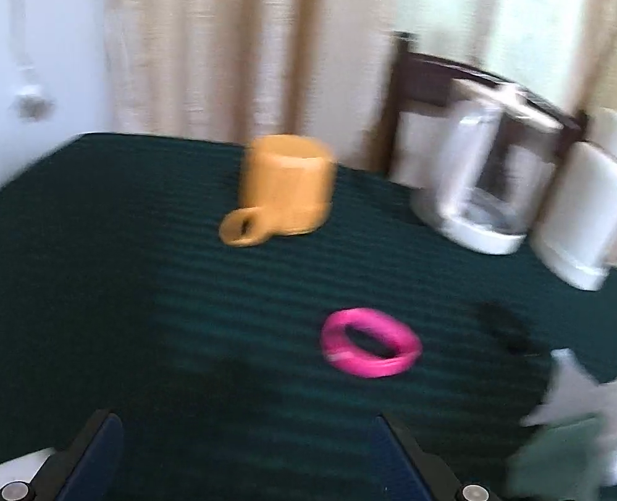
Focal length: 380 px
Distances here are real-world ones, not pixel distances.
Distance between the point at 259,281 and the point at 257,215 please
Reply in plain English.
Taking depth into account, the point at 259,281 and the point at 257,215 are 66 mm apart.

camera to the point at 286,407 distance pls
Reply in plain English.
The point at 286,407 has a depth from the camera of 217 mm.

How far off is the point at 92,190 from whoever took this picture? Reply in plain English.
From the lens, the point at 92,190 is about 383 mm away.

